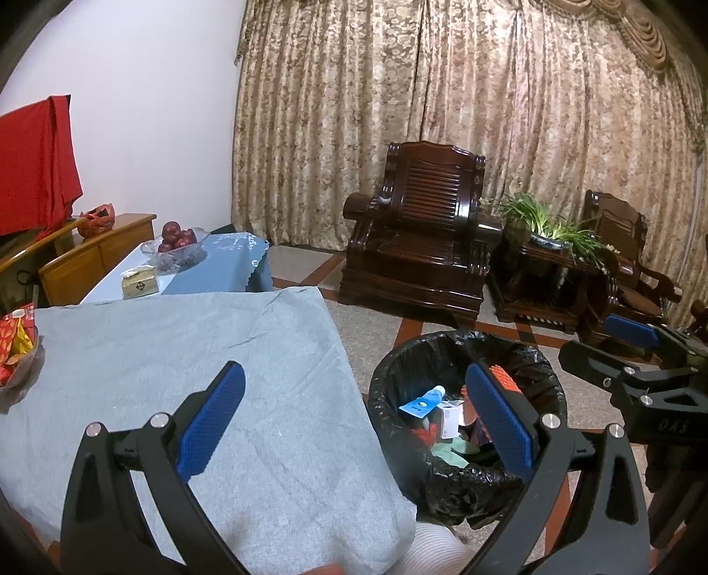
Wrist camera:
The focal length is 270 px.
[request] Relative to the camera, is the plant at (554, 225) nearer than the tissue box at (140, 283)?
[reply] no
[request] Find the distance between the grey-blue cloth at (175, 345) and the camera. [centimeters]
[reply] 46.7
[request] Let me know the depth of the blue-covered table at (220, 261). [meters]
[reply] 0.857
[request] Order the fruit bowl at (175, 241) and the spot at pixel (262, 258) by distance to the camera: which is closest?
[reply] fruit bowl at (175, 241)
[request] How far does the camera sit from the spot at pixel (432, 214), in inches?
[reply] 70.3
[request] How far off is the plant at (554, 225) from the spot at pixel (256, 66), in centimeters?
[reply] 282.6
